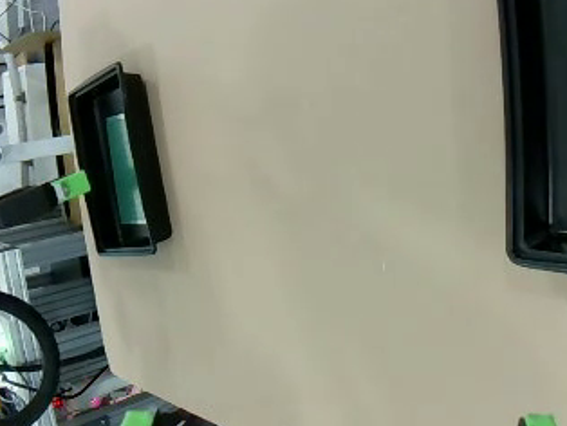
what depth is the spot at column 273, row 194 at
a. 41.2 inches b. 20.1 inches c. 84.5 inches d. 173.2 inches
b
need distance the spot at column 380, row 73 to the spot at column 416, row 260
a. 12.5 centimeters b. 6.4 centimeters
a
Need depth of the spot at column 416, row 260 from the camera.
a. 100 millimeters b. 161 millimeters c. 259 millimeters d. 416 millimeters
d
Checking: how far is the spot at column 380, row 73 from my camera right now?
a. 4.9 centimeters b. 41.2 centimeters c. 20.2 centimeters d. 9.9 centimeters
b
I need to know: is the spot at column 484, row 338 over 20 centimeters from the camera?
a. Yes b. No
a
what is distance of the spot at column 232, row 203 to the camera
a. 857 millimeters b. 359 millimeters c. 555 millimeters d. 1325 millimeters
c
